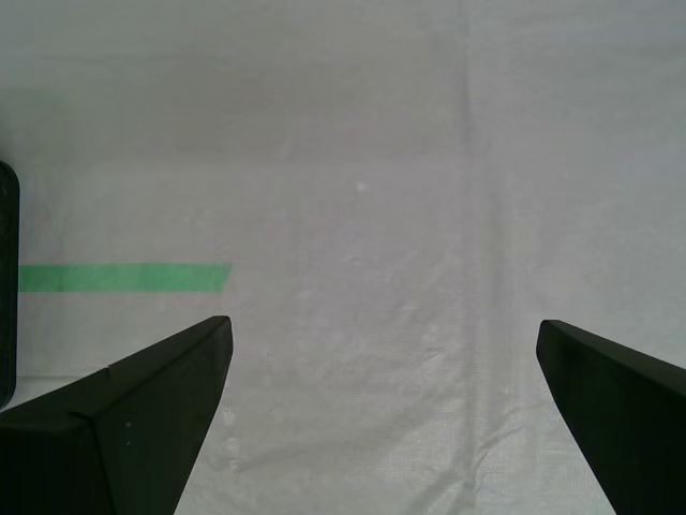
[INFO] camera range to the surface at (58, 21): 0.288 m
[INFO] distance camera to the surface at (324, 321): 0.281 m
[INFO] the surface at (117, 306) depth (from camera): 0.284 m
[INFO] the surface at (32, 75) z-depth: 0.287 m
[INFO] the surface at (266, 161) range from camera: 0.284 m
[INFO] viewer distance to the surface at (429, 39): 0.283 m
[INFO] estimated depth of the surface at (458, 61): 0.282 m
